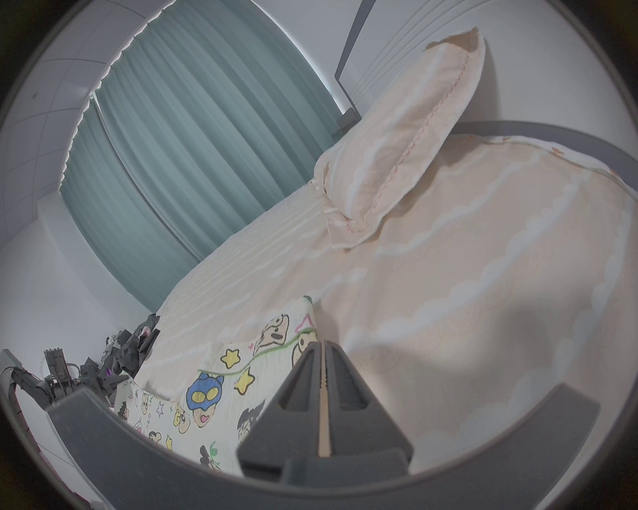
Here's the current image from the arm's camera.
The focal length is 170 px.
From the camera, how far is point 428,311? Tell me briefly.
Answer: 0.102 m from the camera.
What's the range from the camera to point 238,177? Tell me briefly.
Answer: 1.197 m, roughly.
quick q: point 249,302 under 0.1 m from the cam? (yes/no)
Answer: no
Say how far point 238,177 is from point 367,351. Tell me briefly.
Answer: Straight line: 1.439 m.
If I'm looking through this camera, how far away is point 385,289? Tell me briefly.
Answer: Maybe 0.136 m.
